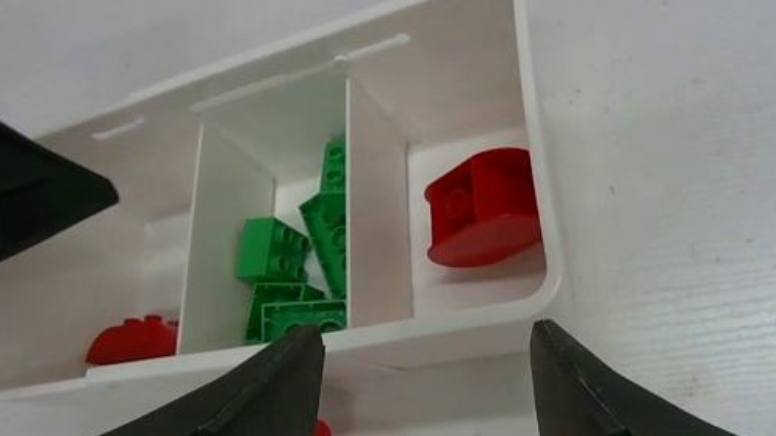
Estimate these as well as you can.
Is the green brick at x=273, y=247 narrow enough to fit between fingers with a 2.4 centimetres opening?
a: Yes
b: No
Answer: b
To put the green brick at x=273, y=247 where the red block at x=484, y=208 is, should it go right or left in the photo?
a: left
b: right
Answer: b
